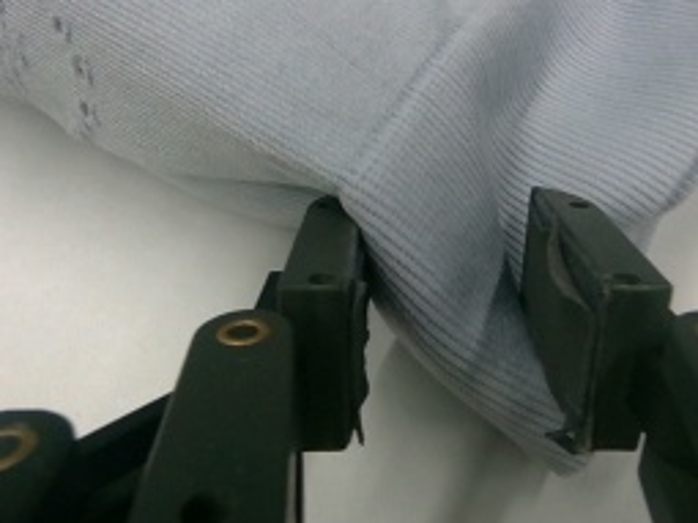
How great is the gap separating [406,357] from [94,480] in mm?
65

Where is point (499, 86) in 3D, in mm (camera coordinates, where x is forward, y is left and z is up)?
(111, -29, 33)

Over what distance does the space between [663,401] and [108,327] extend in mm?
114

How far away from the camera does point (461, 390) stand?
0.316ft

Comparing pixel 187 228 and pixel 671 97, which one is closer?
pixel 671 97

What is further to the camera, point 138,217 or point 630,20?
point 138,217

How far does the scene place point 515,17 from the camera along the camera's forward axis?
0.376 ft

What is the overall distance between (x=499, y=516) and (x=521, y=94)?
80mm

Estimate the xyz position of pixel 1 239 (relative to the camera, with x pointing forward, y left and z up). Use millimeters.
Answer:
(151, 83, 5)

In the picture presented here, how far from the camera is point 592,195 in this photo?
0.103 m

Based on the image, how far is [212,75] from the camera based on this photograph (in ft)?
0.335

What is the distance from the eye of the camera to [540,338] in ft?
0.297

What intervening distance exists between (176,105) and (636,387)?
0.281 ft

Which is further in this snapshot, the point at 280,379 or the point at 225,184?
the point at 225,184

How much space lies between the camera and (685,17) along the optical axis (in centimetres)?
12.3

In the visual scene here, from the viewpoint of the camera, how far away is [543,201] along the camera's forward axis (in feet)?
0.313

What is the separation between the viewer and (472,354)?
0.095 meters

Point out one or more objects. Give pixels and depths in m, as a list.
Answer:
- worktop (1, 319): 0.143 m
- cloth (442, 141): 0.099 m
